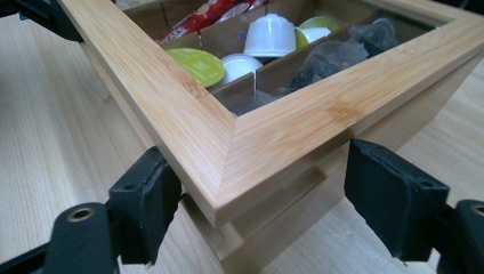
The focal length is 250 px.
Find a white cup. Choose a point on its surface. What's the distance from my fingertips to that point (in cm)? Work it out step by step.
Where the fingertips would meet: pixel (261, 151), depth: about 11.2 cm
White cup: pixel (271, 37), depth: about 19.8 cm
Ahead = object depth - fingertip depth = 19.8 - 11.2 = 8.6 cm
Right of the fingertips: about 1.5 cm
Down from the fingertips: about -8.6 cm
Total distance = sqrt(ahead^2 + right^2 + down^2) = sqrt(8.6^2 + 1.5^2 + (-8.6)^2) = 12.3 cm
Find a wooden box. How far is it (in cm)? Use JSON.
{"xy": [257, 162], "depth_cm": 7.0}
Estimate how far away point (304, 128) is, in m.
0.079
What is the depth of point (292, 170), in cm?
7.4
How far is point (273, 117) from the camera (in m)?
0.082
